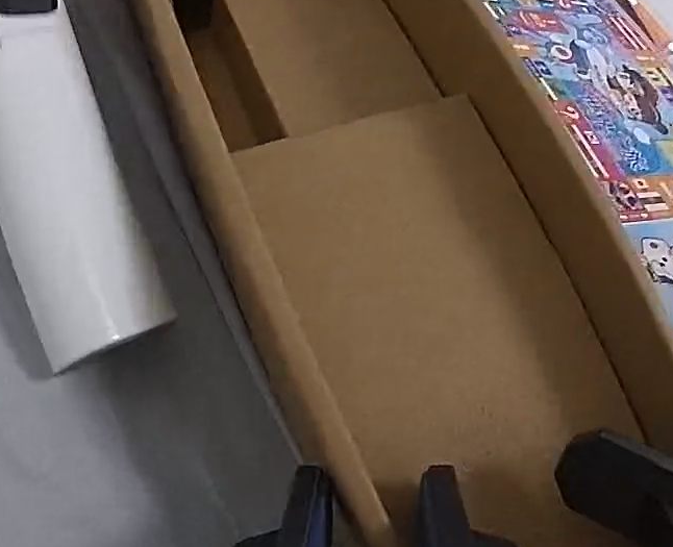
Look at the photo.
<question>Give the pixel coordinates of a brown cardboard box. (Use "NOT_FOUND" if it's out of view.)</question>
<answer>423,271</answer>
